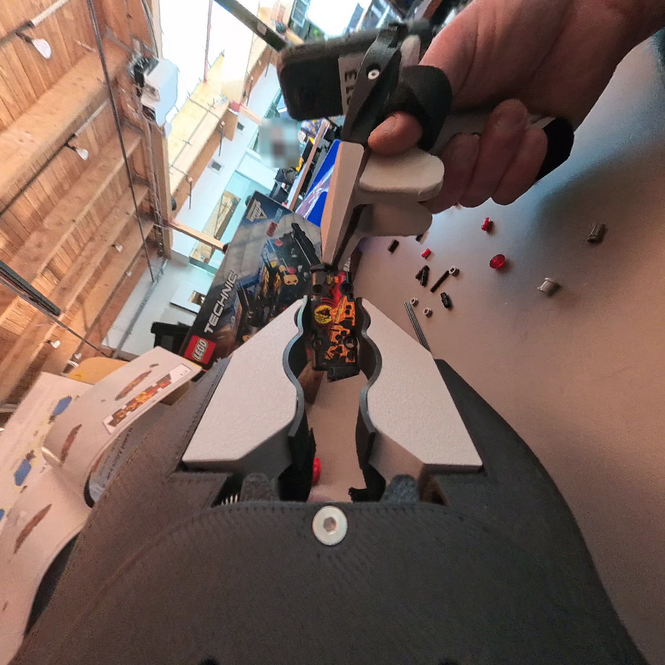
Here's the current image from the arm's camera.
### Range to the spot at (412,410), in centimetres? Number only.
7.6

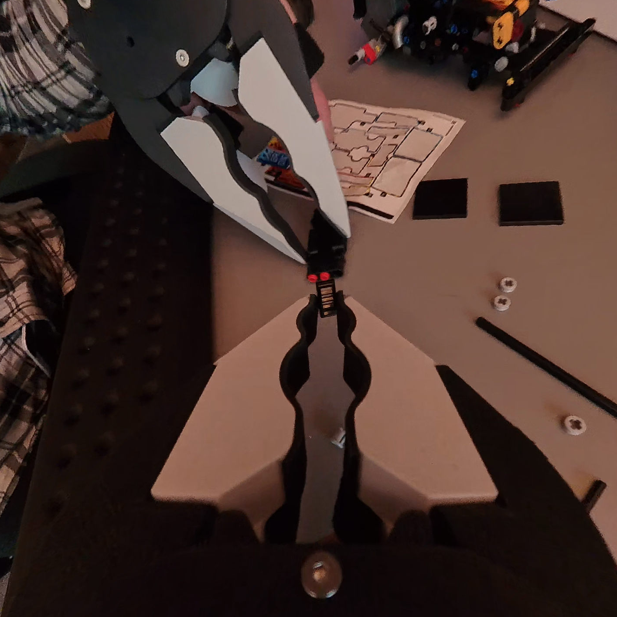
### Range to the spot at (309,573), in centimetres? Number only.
4.8

